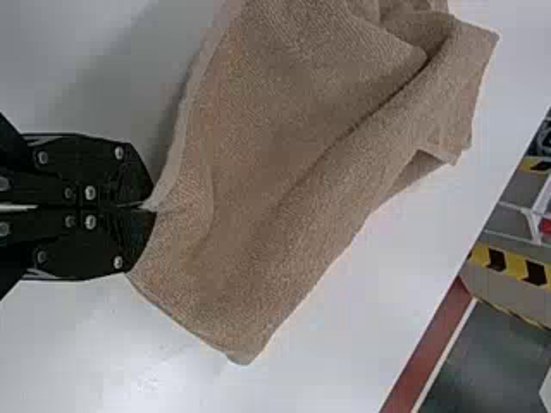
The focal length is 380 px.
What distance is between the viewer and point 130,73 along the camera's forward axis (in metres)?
0.22

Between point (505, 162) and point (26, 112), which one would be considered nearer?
point (26, 112)

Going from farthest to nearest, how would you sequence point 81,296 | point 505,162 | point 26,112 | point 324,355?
point 505,162 → point 324,355 → point 81,296 → point 26,112

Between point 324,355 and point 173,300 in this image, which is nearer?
point 173,300

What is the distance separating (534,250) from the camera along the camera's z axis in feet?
6.18

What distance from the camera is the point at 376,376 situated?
472 mm

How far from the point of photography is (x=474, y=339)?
9.693 ft

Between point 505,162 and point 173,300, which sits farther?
point 505,162

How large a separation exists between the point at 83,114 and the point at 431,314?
1.619 ft

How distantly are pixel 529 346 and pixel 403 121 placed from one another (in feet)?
16.18

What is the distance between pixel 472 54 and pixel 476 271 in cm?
227.8

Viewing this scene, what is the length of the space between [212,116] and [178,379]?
0.662 ft

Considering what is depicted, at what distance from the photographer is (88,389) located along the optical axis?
0.814 ft

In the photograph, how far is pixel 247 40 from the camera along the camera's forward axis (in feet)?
0.82

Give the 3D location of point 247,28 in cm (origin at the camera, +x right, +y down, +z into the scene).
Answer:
(-1.9, -11.9, 24.8)

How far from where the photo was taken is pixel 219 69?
0.25 meters

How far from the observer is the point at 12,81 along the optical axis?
0.19 m

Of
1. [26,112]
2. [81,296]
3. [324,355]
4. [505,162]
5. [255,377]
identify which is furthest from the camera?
[505,162]

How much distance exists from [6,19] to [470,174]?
50.2cm

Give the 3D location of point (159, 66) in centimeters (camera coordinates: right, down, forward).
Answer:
(-7.1, -8.6, 22.8)

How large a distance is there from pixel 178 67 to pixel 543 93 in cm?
58.7

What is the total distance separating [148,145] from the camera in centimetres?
23.6

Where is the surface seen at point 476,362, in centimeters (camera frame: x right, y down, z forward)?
(168.5, 131.0, 309.7)
